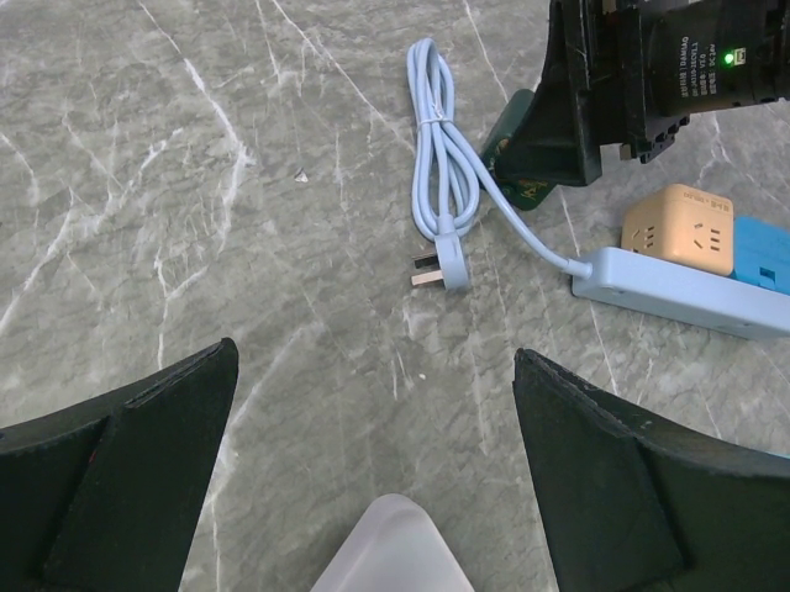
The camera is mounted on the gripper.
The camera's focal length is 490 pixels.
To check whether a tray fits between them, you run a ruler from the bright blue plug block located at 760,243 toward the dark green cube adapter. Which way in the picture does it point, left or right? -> Left.
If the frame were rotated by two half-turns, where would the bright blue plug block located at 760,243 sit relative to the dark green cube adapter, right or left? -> Right.
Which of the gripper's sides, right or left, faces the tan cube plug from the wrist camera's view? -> Right.
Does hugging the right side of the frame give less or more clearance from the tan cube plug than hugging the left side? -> Less.
